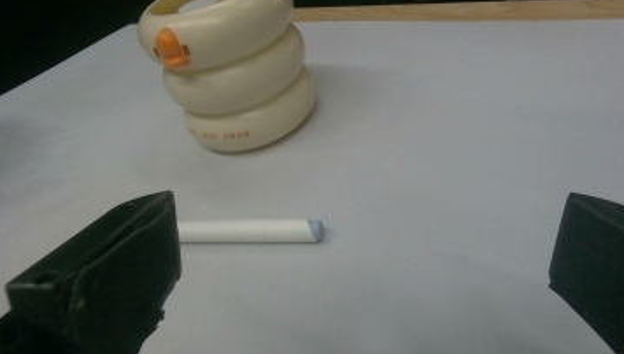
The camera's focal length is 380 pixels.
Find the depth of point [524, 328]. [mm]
about 144 millimeters
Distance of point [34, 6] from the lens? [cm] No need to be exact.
about 60 centimeters
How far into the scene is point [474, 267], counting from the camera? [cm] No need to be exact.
about 17 centimeters
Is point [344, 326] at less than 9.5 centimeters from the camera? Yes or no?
no
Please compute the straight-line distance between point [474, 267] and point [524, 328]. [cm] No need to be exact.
about 3 centimeters
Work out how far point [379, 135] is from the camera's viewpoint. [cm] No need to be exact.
about 26 centimeters
